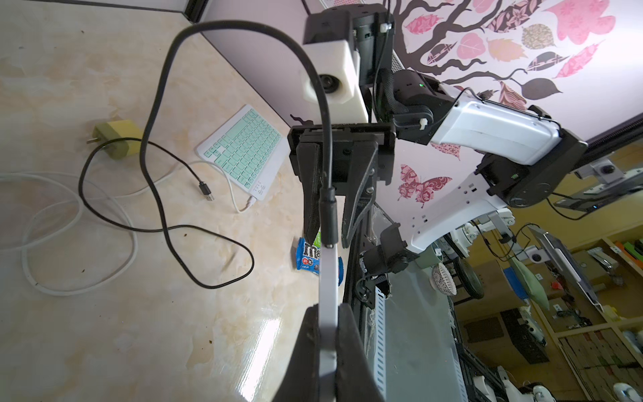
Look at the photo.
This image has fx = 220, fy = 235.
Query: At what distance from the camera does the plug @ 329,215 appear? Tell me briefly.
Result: 8.5 cm from the camera.
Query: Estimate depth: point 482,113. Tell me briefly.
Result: The depth is 28.3 cm.
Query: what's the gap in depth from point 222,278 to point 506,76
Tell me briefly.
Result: Roughly 25.3 cm farther from the camera.
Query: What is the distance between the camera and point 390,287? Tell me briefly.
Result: Around 63.8 cm.
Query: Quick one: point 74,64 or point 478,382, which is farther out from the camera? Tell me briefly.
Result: Point 478,382 is the farther one.
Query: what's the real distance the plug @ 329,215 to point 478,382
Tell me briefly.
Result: They're about 97.1 cm apart.
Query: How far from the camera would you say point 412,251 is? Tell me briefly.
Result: It's 49.4 cm away.
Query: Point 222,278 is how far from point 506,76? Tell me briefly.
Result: Roughly 78.5 cm in a straight line.
